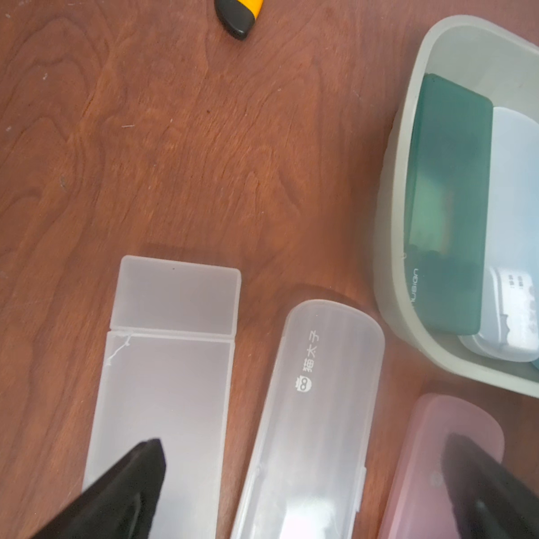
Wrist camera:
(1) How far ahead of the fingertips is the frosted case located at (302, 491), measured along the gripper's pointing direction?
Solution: 5cm
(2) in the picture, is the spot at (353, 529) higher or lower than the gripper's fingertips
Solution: lower
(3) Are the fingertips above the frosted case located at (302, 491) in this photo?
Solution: yes
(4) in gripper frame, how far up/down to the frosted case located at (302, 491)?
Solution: 12cm down
